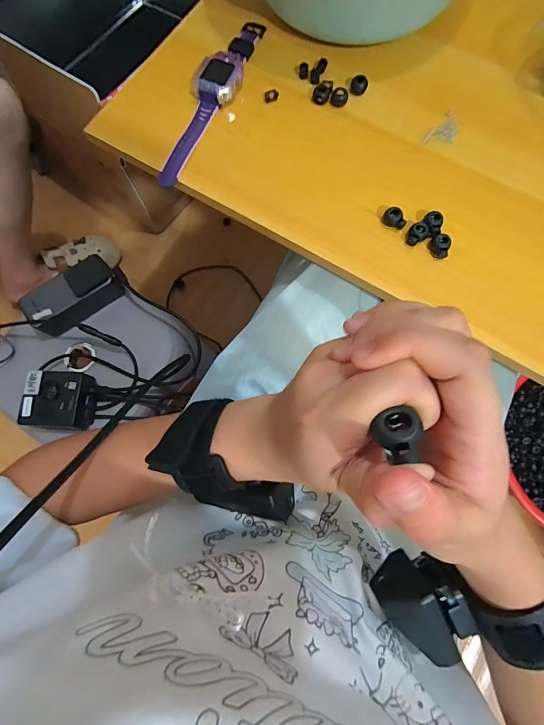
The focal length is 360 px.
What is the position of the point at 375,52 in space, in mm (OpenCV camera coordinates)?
(118, -352, 410)

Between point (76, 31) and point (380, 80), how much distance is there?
0.780 meters

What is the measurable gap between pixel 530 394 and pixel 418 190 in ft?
1.704

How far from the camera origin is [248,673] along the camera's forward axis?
144 mm

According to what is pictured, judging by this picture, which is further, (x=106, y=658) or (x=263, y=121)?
(x=263, y=121)

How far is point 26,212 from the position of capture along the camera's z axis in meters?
0.685

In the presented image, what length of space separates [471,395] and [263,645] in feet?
0.479

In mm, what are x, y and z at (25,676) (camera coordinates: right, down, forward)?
(-82, 104, 120)

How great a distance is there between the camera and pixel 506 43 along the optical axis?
38.3cm

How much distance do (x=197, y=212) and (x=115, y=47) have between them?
404mm

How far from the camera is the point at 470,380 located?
0.403ft

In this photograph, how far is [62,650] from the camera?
130 millimetres

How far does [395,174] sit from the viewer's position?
0.363 meters

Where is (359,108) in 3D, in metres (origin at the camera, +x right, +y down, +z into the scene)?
(0.094, -0.273, 0.388)

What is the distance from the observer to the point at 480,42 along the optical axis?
0.392 meters

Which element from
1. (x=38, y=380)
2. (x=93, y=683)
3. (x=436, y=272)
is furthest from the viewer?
(x=38, y=380)

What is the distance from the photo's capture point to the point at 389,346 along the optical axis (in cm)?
12.8

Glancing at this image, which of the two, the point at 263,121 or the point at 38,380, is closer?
the point at 263,121

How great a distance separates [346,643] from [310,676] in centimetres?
3.6

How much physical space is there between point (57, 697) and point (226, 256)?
879 mm

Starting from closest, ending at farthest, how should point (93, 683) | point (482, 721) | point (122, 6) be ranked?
point (93, 683) < point (482, 721) < point (122, 6)

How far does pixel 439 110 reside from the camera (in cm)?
37.5
